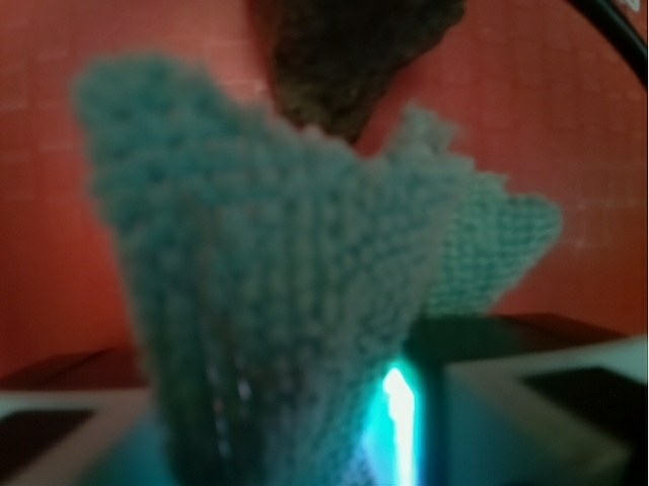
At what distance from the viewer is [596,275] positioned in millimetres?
75

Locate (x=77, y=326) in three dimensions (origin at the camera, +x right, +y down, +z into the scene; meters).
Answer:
(-0.044, 0.015, 0.061)

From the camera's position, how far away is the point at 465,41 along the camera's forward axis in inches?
2.58

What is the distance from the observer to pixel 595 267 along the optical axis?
7.5 centimetres

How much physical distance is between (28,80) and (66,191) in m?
0.02

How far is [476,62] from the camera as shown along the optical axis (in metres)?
0.07

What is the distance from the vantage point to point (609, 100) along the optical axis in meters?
0.07

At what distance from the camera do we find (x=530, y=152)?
7.0 cm

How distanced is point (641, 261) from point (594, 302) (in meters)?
0.02

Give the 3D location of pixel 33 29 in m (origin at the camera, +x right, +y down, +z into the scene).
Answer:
(-0.051, -0.041, 0.055)

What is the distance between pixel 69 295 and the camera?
6.0 cm

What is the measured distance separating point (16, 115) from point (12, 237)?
22mm

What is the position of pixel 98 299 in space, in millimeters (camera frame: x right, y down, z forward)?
(-39, 10, 61)

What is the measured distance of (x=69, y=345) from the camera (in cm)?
6.1

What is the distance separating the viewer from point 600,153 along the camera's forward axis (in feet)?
0.24
